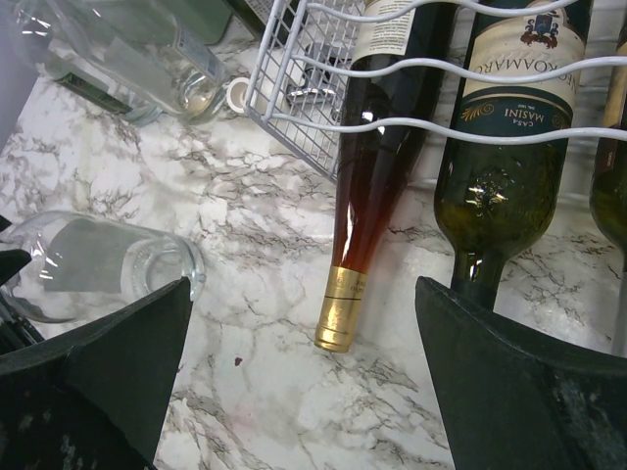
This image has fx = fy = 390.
Which direction in the camera image, left or right, would you advise sending the gripper so it ends up nearer the dark green bottle @ x=608, y=195?
(A) right (B) left
A
If a laser dot intended for the dark green bottle @ x=608, y=195 fell on the gold cap @ x=345, y=284, would the dot be off to the left or right of where it should be?
(A) left (B) right
A
Reading the image line by line, starting at the top like a page of text, which of the gold cap @ x=345, y=284 or the dark green bottle @ x=608, y=195 comes earlier?
(A) the dark green bottle (B) the gold cap
A
